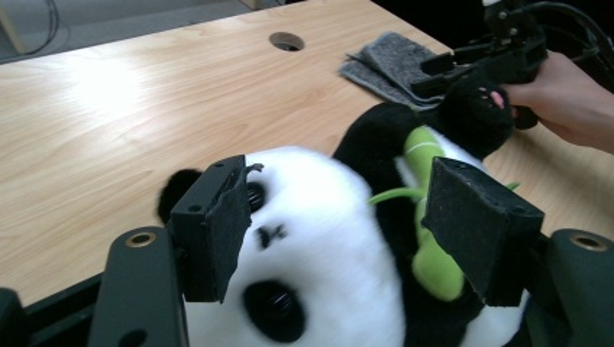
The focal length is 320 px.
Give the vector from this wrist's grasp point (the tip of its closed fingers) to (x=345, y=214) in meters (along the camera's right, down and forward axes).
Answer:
(0.008, 0.012, 0.034)

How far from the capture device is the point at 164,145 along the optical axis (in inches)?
10.73

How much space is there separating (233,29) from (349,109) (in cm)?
19.6

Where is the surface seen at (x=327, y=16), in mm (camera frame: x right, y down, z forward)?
(33, -251, 498)

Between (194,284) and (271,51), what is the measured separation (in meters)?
0.377

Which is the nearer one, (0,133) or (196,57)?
(0,133)

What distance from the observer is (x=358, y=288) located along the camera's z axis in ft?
0.463

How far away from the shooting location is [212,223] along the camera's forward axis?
0.228ft

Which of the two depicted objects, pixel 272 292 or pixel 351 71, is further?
pixel 351 71

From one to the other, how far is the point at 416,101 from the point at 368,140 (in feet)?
0.753

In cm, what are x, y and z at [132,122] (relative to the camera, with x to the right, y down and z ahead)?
(-15.7, -4.7, 28.1)

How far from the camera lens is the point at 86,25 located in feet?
4.545

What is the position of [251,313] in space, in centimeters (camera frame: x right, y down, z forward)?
(-2.5, 6.3, 14.3)

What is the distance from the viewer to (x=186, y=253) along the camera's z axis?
70 millimetres

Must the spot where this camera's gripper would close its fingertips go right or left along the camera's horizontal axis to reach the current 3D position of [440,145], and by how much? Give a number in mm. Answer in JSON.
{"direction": "right", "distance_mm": 65}

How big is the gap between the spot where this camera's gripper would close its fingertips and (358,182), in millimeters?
51

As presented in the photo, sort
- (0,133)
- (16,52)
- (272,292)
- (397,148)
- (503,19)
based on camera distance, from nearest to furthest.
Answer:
(272,292), (397,148), (0,133), (503,19), (16,52)

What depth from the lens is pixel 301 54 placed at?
16.23 inches

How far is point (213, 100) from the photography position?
1.053 ft

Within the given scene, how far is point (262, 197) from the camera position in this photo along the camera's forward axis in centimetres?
15.2

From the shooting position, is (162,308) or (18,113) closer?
(162,308)

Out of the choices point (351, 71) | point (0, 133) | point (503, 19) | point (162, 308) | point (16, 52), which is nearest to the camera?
point (162, 308)

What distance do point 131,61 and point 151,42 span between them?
4.4 centimetres

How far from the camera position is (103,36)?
1.369 meters

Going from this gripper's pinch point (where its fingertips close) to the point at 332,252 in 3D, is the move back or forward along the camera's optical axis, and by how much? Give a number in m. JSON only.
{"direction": "forward", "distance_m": 0.028}

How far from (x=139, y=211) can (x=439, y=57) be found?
1.262 ft

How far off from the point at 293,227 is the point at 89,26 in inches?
67.33
